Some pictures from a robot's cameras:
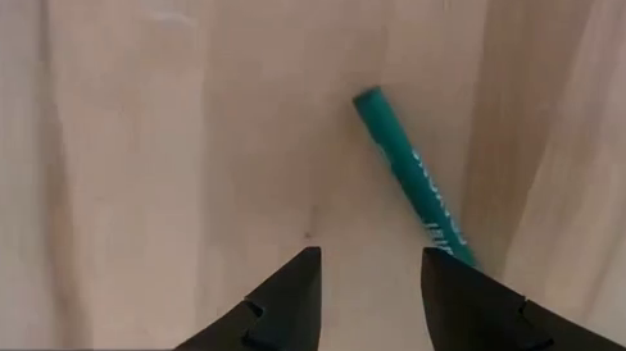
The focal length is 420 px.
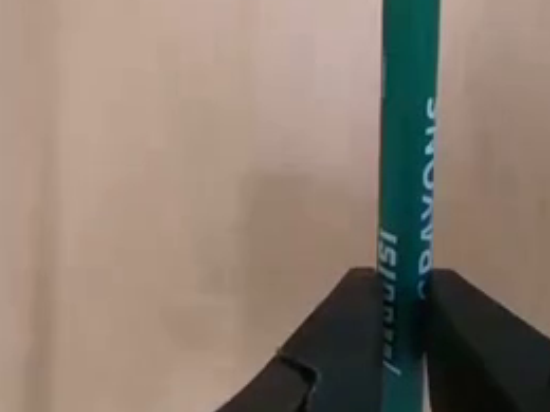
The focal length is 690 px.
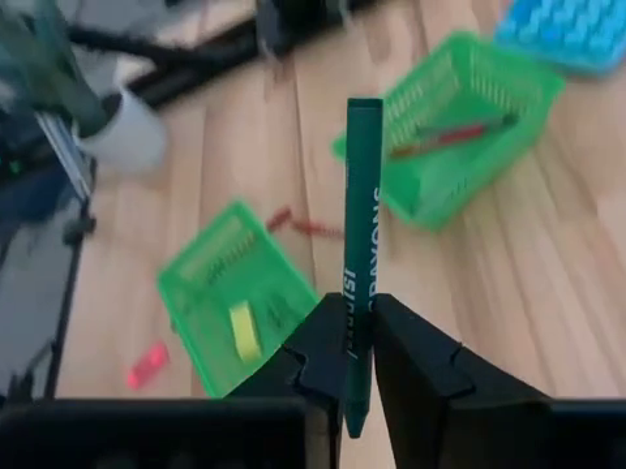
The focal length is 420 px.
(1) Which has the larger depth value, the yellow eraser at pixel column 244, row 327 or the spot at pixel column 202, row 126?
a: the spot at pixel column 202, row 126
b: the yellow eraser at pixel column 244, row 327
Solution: a: the spot at pixel column 202, row 126
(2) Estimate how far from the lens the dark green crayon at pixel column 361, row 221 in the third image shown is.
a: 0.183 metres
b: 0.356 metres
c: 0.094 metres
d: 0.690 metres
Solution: c: 0.094 metres
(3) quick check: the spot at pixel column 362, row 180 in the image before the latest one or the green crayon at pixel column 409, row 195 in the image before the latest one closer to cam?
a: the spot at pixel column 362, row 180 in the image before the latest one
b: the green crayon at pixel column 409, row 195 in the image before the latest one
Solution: b: the green crayon at pixel column 409, row 195 in the image before the latest one
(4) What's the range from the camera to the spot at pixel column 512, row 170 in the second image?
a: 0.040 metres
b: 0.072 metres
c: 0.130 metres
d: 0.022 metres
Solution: c: 0.130 metres
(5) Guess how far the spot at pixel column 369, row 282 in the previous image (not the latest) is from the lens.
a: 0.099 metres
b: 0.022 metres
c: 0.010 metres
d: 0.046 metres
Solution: a: 0.099 metres
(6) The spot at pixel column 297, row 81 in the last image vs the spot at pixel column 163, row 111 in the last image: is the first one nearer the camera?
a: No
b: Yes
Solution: b: Yes
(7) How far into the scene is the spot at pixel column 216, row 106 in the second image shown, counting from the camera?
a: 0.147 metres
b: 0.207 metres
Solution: a: 0.147 metres
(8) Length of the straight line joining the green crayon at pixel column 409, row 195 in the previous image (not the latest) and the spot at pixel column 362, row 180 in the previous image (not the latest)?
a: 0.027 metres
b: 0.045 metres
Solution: b: 0.045 metres
